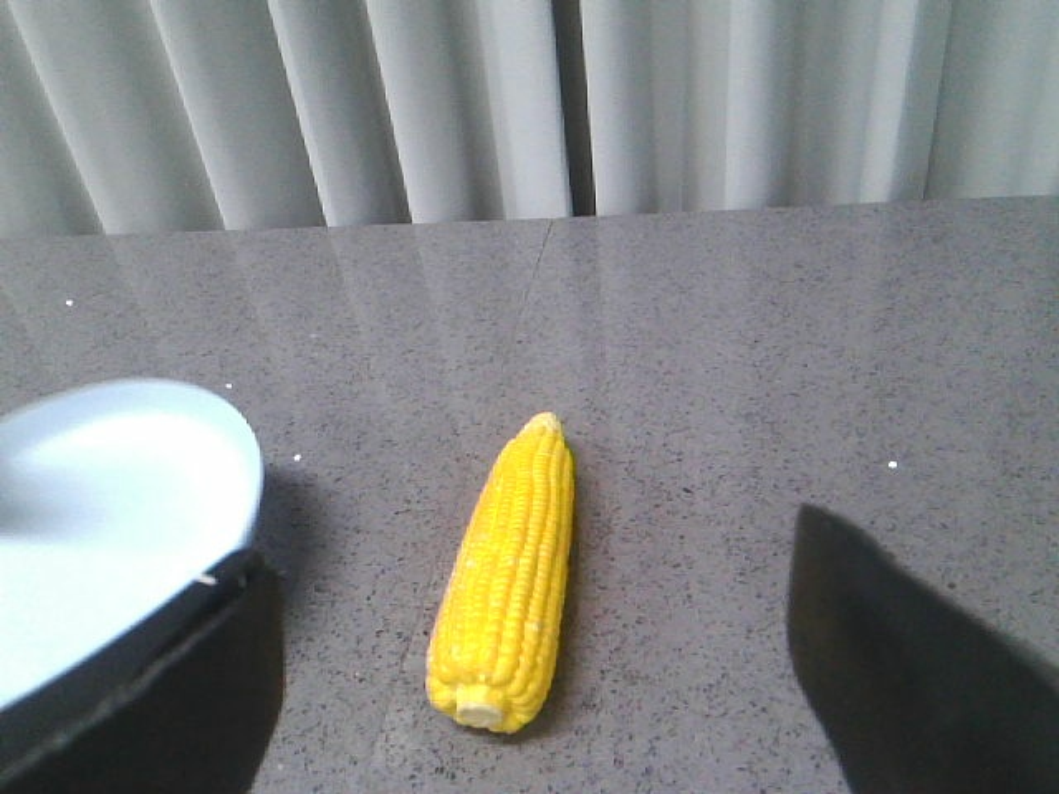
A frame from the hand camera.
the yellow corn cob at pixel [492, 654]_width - 4.7 cm
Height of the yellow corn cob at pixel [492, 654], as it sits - 4.6 cm
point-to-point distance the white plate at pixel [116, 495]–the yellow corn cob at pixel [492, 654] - 27.0 cm
